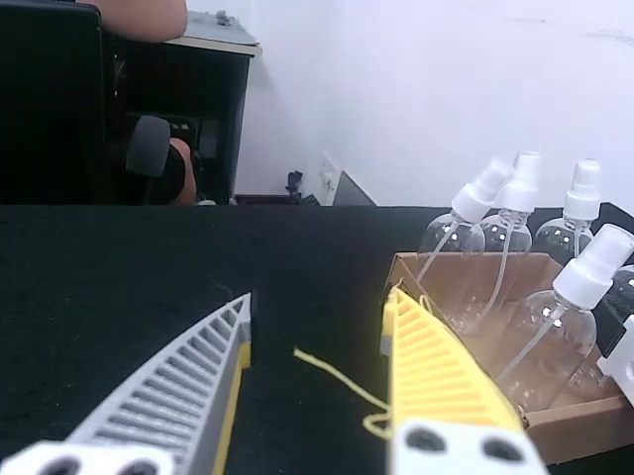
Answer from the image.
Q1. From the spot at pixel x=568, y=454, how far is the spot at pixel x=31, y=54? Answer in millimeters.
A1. About 653 mm.

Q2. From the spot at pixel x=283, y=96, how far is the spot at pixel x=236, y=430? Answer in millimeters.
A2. About 1926 mm.

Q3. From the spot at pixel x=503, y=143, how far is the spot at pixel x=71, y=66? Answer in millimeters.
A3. About 820 mm.

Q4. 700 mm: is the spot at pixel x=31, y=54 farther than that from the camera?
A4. No.

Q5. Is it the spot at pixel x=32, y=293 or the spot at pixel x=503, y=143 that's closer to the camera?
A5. The spot at pixel x=32, y=293.

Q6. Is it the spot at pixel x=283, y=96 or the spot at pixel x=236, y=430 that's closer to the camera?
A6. The spot at pixel x=236, y=430.

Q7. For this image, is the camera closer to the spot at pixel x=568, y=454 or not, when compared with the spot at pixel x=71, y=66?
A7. Yes.

